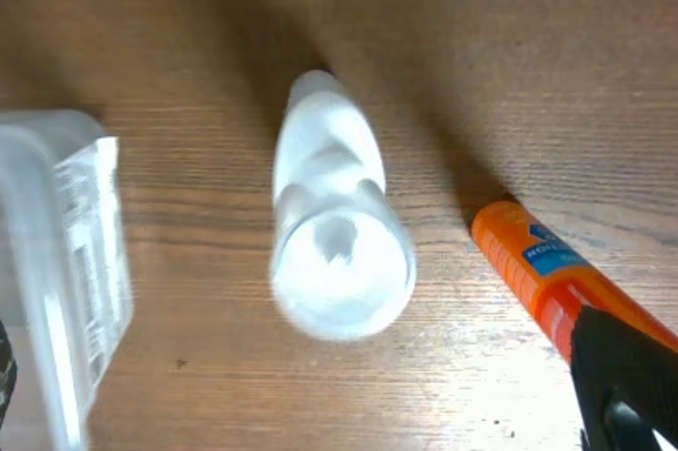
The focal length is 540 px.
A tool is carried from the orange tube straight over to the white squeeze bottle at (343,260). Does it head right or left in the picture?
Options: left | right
left
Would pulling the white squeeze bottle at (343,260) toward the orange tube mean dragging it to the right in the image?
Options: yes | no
yes
